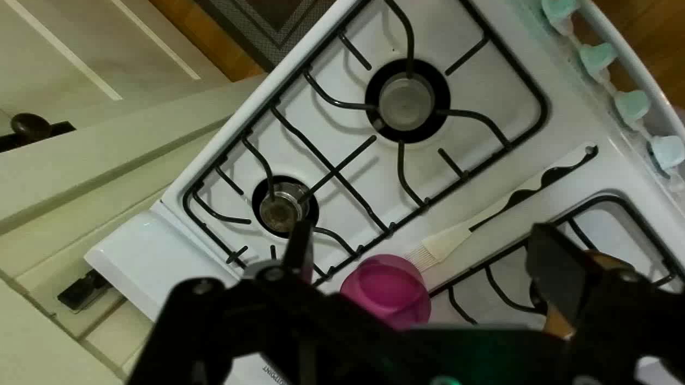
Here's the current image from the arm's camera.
Input: what depth is the point at (x=122, y=158) at
In m, please.
Output: It's roughly 0.721m from the lens.
Input: how far apart the brush @ (x=449, y=242) and the point at (x=448, y=212)
In m, please.
Output: Approximately 0.038m.
Input: How far into the scene is the brush @ (x=449, y=242), counting from the camera? In m, please.
Output: About 0.479m.
Input: Which object lies further away from the lens, the point at (x=545, y=183) or the point at (x=35, y=56)?
Output: That would be the point at (x=35, y=56).
Input: How much farther off is the point at (x=482, y=30) than the point at (x=558, y=250)? In m, please.
Output: My estimate is 0.246m.
Input: Looking at this photo, is the point at (x=448, y=212) or the point at (x=647, y=166) farther from where the picture was taken?
Output: I think the point at (x=448, y=212).
